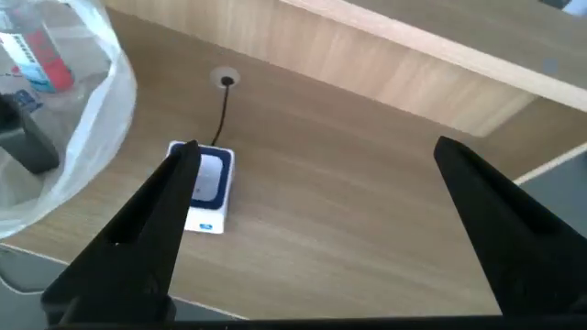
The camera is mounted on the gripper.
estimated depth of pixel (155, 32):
23 inches
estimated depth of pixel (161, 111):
20 inches
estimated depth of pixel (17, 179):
16 inches
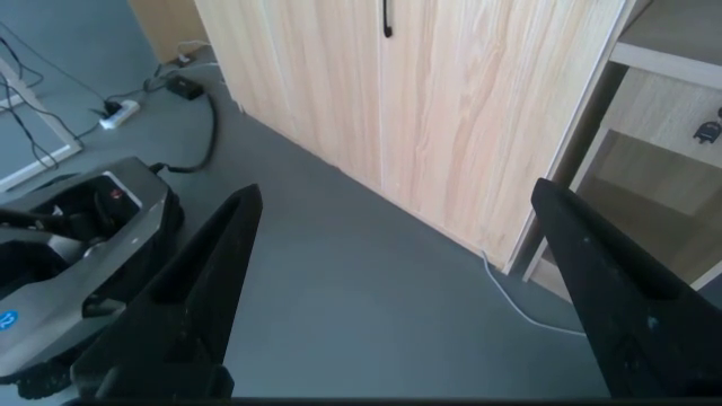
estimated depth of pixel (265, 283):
41 inches
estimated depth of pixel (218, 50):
50 inches
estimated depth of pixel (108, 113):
57 inches
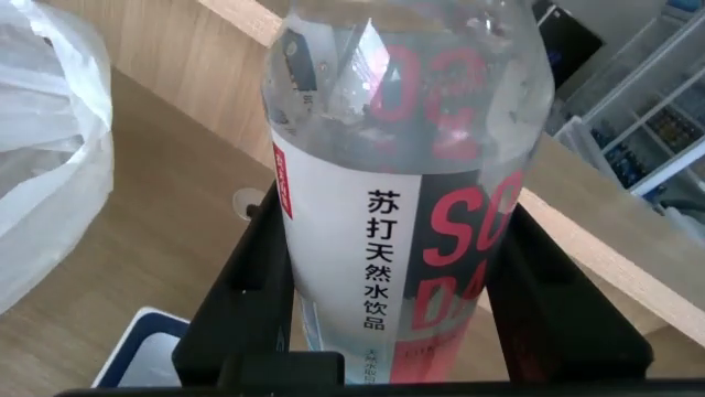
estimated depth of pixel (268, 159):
20 inches
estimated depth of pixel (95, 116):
11 inches
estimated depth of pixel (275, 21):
9 inches
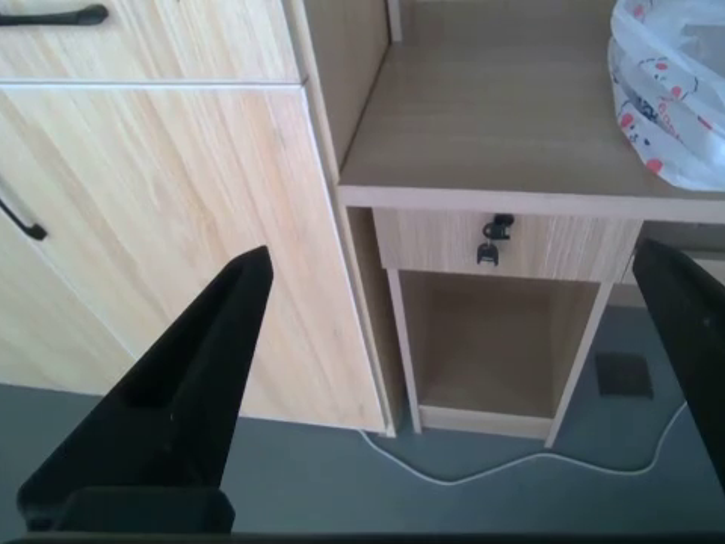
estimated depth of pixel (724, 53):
21 inches
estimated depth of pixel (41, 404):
44 inches
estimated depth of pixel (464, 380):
38 inches
